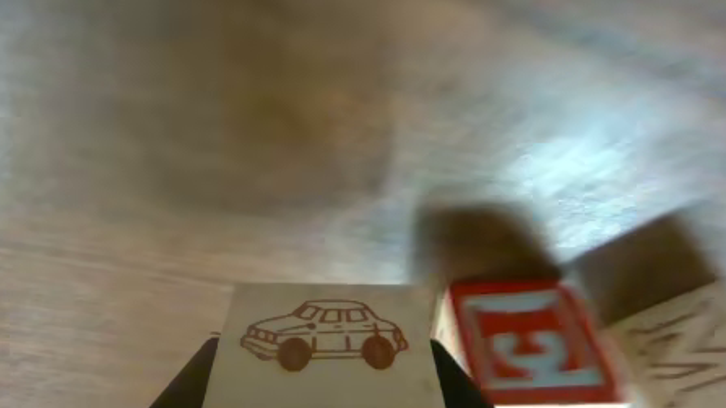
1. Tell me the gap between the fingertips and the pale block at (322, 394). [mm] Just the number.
24
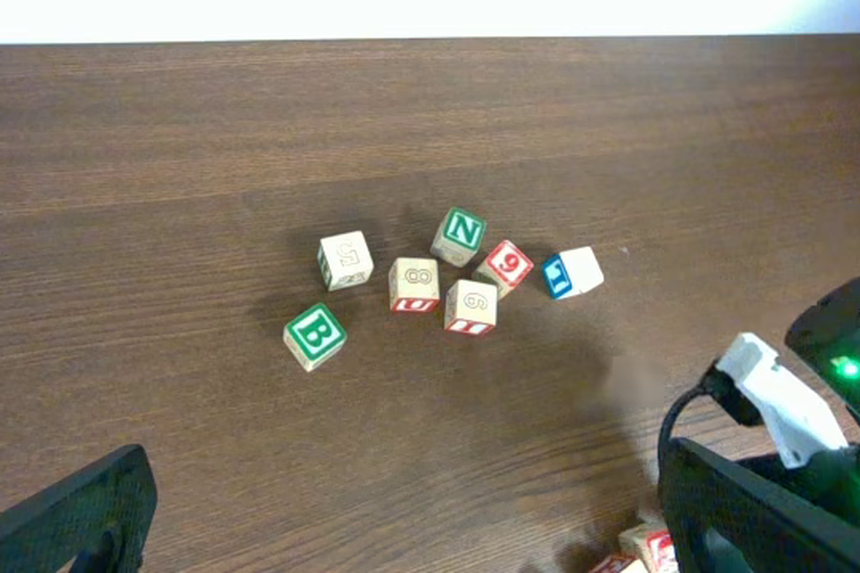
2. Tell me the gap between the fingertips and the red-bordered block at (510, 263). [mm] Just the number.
311
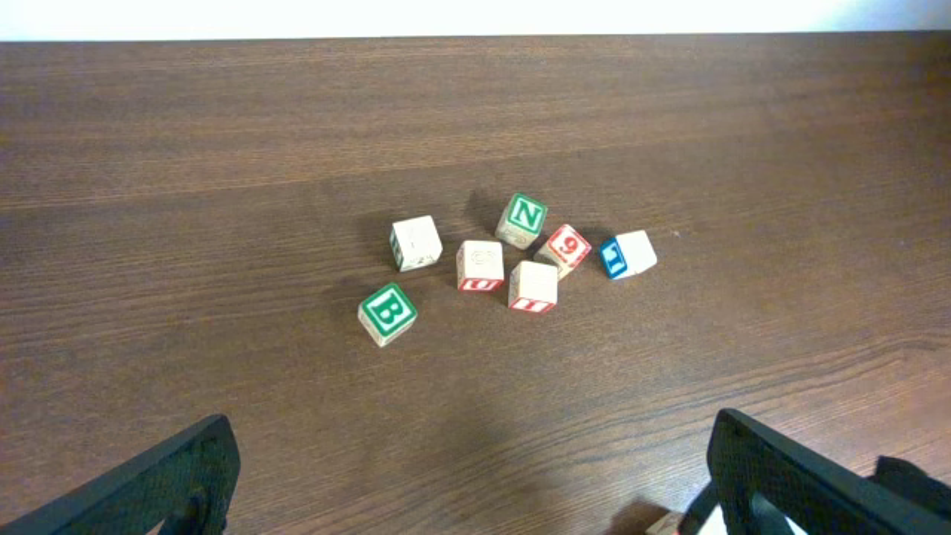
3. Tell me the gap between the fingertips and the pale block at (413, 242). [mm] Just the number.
272
